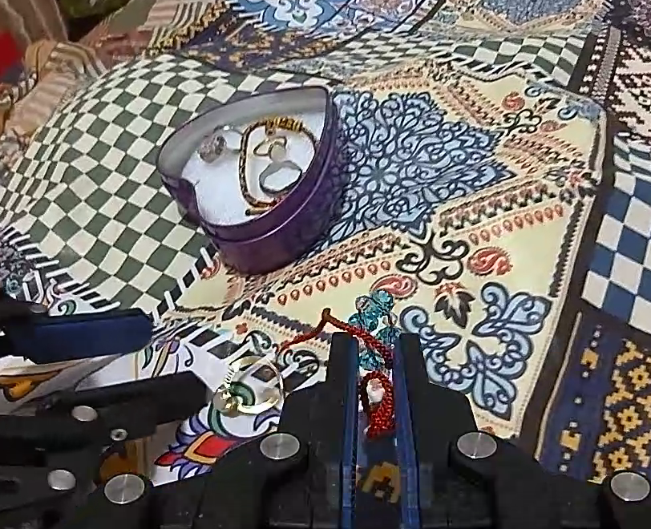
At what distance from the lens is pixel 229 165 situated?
0.245 meters

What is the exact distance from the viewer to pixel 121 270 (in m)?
0.260

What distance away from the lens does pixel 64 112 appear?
350 millimetres

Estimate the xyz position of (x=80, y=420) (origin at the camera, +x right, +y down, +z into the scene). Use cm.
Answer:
(-7.1, 4.6, 12.7)

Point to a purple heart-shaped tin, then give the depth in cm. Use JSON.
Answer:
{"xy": [294, 220], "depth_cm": 22.3}

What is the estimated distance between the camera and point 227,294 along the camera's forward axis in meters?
0.228

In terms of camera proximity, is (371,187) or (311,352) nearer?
(311,352)

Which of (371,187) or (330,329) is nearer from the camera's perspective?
(330,329)

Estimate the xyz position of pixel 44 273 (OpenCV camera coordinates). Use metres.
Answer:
(-0.164, 0.008, 0.256)

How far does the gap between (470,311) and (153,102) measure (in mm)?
266

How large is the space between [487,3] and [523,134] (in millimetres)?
318

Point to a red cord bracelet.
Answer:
(378, 400)

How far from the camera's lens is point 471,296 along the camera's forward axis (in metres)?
0.180

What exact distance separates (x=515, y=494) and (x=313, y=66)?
0.327 meters

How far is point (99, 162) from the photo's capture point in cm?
30.8

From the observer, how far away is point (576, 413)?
0.155m

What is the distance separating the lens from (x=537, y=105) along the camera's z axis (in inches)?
10.16

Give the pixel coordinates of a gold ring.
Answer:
[254, 380]

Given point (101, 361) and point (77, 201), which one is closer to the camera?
point (101, 361)

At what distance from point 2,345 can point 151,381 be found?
64 millimetres
